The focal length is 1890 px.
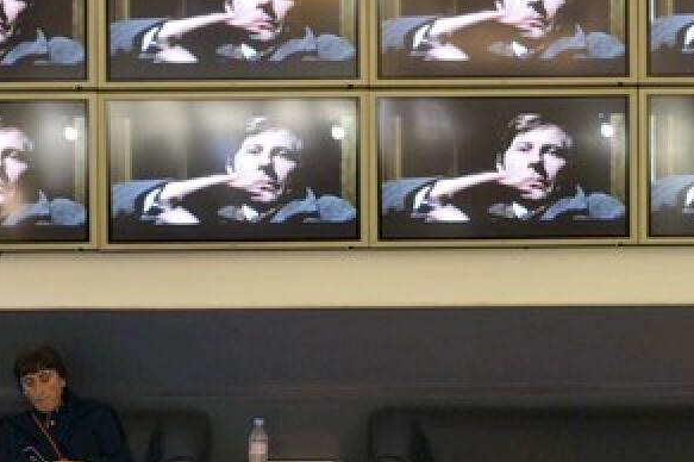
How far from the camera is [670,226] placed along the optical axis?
7.16 metres

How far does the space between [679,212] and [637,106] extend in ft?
1.42

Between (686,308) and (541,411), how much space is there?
70 centimetres

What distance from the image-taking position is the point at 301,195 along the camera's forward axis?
23.4 ft

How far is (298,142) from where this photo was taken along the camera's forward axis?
23.4 feet

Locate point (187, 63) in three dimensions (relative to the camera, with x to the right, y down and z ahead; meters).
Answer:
(-0.60, -0.63, 7.14)

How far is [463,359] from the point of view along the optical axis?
7259 mm

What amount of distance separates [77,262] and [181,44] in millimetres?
927

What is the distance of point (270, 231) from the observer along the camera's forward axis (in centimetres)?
714

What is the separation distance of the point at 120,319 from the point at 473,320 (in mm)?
1350

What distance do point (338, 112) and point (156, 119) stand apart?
0.69 m

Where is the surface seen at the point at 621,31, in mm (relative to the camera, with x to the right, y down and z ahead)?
(1041, -755, 7146)

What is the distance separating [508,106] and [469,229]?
0.49 m

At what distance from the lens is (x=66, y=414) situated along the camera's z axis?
684 centimetres

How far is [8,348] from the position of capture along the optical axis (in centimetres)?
726

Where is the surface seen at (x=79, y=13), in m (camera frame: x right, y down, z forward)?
(-1.01, -0.82, 7.16)

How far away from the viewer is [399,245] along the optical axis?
7.14 meters

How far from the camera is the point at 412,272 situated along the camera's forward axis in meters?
7.27
